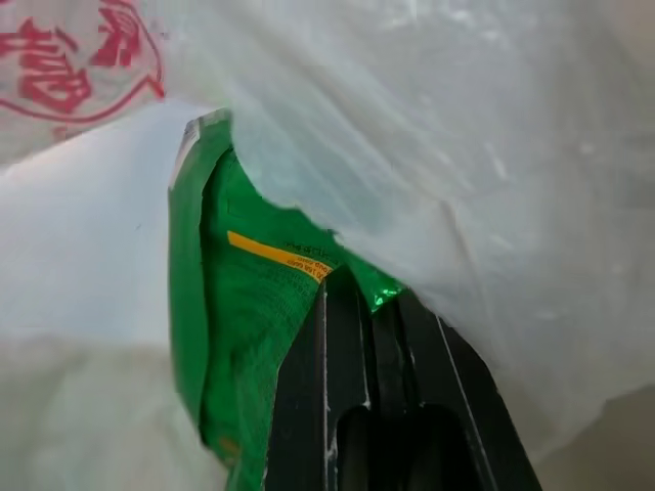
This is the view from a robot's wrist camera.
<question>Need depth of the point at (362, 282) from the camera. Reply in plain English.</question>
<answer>The picture puts the point at (362, 282) at a depth of 7.8 cm.</answer>
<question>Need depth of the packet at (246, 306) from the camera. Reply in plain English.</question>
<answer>The picture puts the packet at (246, 306) at a depth of 12.1 cm.</answer>
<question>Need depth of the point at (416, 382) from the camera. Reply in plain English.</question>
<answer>The picture puts the point at (416, 382) at a depth of 6.2 cm.</answer>
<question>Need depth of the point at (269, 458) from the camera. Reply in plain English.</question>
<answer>The picture puts the point at (269, 458) at a depth of 5.7 cm.</answer>
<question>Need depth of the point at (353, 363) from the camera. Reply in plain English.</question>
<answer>The picture puts the point at (353, 363) at a depth of 6.4 cm.</answer>
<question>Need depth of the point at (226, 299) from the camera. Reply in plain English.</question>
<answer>The picture puts the point at (226, 299) at a depth of 12.2 cm.</answer>
